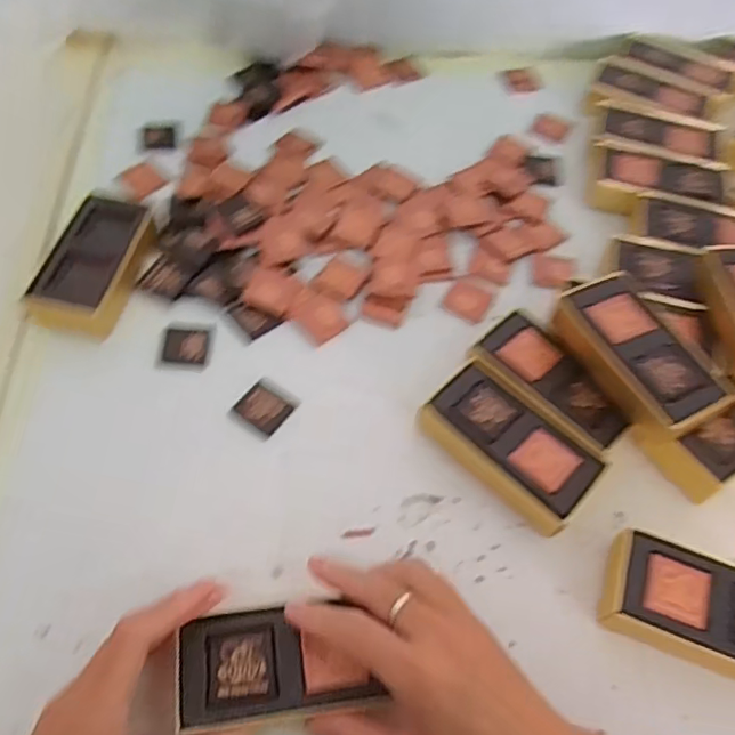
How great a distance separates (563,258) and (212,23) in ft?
1.364

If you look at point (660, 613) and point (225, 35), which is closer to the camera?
point (660, 613)

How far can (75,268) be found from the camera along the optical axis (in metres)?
0.488

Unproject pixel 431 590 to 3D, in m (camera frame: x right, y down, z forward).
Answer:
(0.033, 0.114, 0.340)

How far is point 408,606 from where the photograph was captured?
0.329 m

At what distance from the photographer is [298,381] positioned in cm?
47.3

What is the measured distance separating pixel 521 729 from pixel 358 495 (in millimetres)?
172

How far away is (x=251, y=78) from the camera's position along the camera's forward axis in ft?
2.132

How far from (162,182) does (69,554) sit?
332 mm

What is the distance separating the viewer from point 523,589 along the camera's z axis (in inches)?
15.90

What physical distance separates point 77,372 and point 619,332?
0.371 meters

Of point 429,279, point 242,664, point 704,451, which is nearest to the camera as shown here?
point 242,664

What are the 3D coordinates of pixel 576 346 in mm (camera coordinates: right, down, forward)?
(141, -14, 450)

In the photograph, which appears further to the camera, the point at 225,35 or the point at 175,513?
the point at 225,35

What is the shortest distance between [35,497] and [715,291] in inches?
18.99

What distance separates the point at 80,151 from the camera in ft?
1.983

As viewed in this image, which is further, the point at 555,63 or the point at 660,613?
the point at 555,63

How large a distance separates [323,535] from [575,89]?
53.7 centimetres

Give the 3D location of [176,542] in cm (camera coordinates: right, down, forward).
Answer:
(-11.7, 10.7, 40.6)

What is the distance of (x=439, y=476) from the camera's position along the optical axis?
442 millimetres

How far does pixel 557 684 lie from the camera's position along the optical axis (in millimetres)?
379

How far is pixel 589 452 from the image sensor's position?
16.69 inches

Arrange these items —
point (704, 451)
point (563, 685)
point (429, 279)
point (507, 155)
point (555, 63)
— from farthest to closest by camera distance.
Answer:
point (555, 63), point (507, 155), point (429, 279), point (704, 451), point (563, 685)
